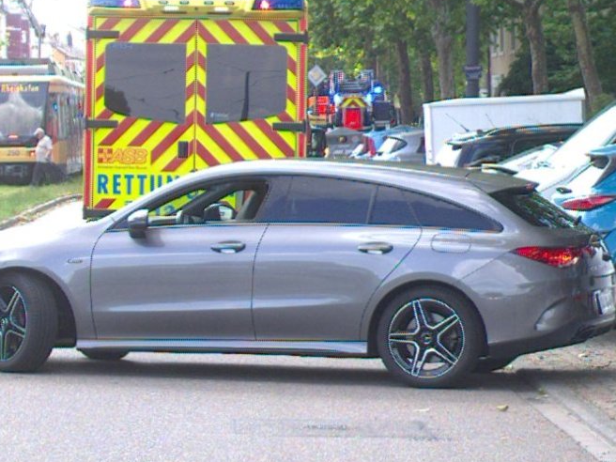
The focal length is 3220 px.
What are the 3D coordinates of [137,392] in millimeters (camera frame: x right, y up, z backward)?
(-1029, -972, -19549)

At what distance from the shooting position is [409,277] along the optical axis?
20418 mm

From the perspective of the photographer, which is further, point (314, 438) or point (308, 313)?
point (308, 313)

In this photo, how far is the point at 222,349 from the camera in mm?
20884

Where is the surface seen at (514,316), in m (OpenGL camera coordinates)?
(1.30, -0.54, -20.26)

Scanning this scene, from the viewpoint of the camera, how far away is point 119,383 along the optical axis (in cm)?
2036

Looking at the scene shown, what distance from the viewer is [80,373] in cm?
2112

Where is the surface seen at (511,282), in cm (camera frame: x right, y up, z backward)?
(128, -32, -2026)

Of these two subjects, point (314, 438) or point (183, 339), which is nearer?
point (314, 438)

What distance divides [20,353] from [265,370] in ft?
5.37

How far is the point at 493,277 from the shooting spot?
66.6ft

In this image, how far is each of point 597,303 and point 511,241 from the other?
67 centimetres

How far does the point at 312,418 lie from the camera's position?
1795 cm

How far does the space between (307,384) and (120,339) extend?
131 centimetres

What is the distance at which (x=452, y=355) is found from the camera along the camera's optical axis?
20.3 meters

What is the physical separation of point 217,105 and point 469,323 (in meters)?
11.1

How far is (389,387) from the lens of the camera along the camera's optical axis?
20.2 m

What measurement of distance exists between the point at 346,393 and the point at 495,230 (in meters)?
1.50

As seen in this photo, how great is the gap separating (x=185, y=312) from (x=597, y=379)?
2695 mm

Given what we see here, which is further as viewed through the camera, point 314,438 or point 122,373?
point 122,373

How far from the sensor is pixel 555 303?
2022 centimetres
